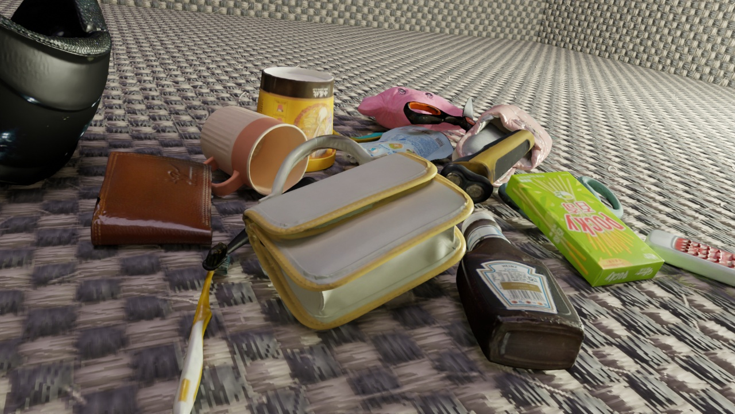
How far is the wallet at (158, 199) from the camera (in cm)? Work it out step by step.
Edge pixels: (95, 204), (211, 204)
Physical span across the line of sight ~ 11.0 cm
Span in the image = 211 - 95 = 116 px
Focal length ~ 530 px
Depth = focal length * physical span / span in the image = 530 * 11.0 / 116 = 50.3 cm
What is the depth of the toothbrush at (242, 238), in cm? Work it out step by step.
Edge pixels: (203, 268), (309, 177)
Physical span across the line of sight ~ 13.3 cm
Span in the image = sqrt((309 - 203)**2 + (268 - 177)**2) = 140 px
Depth = focal length * physical span / span in the image = 530 * 13.3 / 140 = 50.4 cm
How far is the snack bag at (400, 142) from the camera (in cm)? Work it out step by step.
Edge pixels: (359, 143), (453, 151)
Physical span across the line of sight ~ 13.2 cm
Span in the image = sqrt((453 - 359)**2 + (151 - 143)**2) = 94 px
Depth = focal length * physical span / span in the image = 530 * 13.2 / 94 = 74.4 cm
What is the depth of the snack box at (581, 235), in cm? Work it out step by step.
Edge pixels: (533, 173), (638, 280)
Physical span across the line of sight ~ 15.9 cm
Span in the image = sqrt((638 - 533)**2 + (280 - 173)**2) = 150 px
Depth = focal length * physical span / span in the image = 530 * 15.9 / 150 = 56.2 cm
